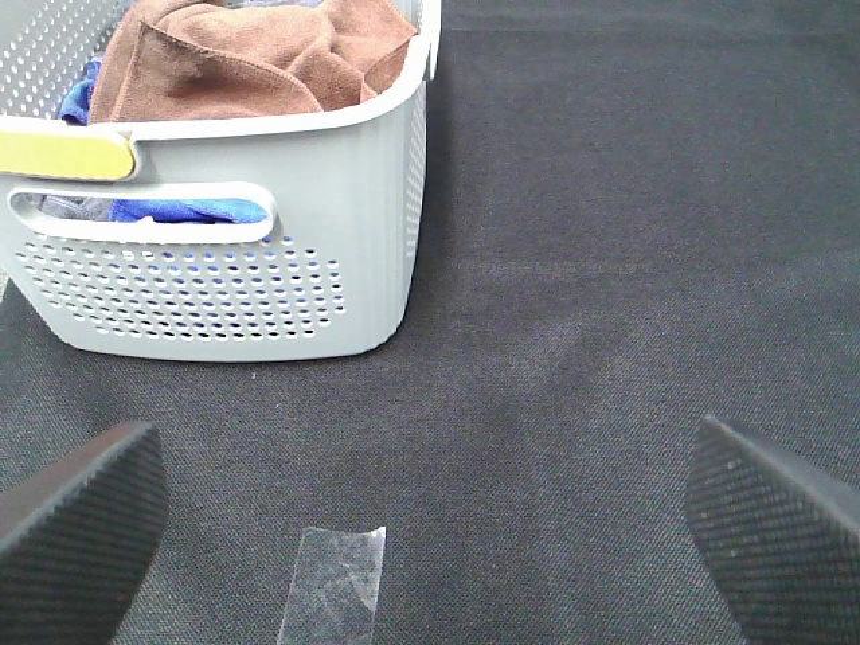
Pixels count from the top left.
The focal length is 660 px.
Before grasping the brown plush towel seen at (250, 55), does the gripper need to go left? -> yep
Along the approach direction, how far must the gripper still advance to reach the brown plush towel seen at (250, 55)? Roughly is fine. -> 0.41 m
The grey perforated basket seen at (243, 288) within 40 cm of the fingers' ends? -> yep
